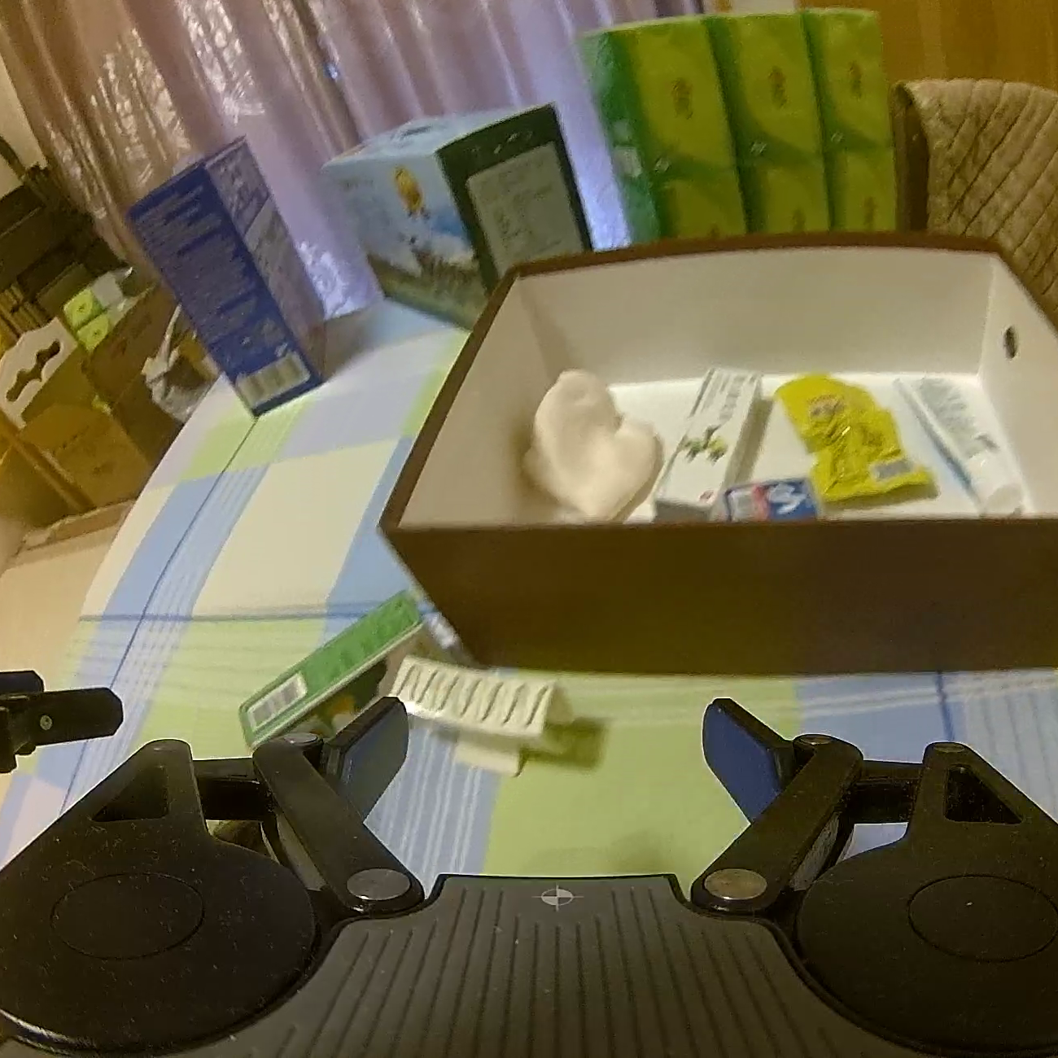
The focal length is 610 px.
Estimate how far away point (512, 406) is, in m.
0.375
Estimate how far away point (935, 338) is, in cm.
34.7
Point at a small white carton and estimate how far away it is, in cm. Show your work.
Pixel: (704, 465)
Opposite edges: (682, 434), (741, 461)
Apparent span = sqrt((741 - 682)**2 + (461 - 434)**2) = 65 px
True span ~ 4.0 cm
Distance from the camera = focal length * true span / apparent span = 610 * 4.0 / 65 = 37.5 cm
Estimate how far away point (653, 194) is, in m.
0.397
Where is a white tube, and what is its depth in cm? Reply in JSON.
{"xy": [939, 405], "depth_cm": 34.2}
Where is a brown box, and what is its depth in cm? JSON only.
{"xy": [944, 589], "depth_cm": 20.3}
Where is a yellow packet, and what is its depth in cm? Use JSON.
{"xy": [863, 461], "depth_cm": 33.2}
